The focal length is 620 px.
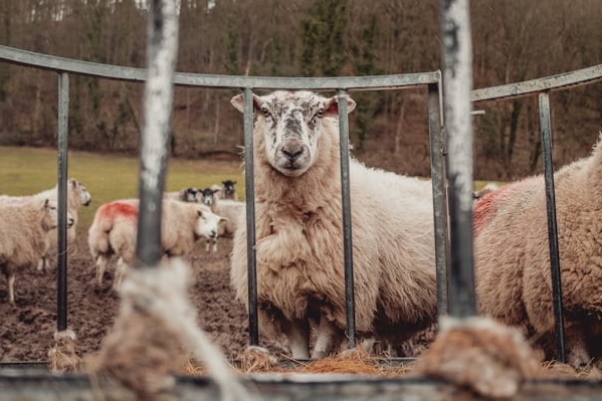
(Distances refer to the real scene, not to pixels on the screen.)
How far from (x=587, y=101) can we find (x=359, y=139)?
760 cm

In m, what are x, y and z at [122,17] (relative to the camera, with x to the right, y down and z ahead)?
(-8.00, -8.18, 27.20)

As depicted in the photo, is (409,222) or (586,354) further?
(409,222)

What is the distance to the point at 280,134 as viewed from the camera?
420cm

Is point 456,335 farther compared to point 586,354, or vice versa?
point 586,354

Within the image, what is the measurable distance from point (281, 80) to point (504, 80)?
2126 cm

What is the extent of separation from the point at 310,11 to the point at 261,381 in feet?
92.8

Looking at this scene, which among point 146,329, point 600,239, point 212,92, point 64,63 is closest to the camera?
point 146,329

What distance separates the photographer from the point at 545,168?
2944 millimetres

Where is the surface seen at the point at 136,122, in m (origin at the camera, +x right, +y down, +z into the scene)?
(-6.28, -3.00, 23.46)

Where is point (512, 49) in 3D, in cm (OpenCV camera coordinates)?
(773, -554, 2266)

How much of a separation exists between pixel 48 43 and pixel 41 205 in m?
17.6

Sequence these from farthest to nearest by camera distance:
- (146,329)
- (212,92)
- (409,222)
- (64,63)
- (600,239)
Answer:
(212,92) > (409,222) > (600,239) > (64,63) > (146,329)

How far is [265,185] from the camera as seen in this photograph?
445cm

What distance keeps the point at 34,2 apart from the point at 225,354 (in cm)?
2550

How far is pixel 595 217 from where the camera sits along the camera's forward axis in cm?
402

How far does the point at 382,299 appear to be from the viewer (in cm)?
448

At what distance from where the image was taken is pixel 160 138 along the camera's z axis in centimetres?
83

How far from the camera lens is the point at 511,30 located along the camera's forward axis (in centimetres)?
2292

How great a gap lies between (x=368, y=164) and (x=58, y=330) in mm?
20165

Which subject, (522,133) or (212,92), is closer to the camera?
(522,133)

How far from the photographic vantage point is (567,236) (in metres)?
4.03

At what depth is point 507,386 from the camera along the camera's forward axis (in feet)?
2.31
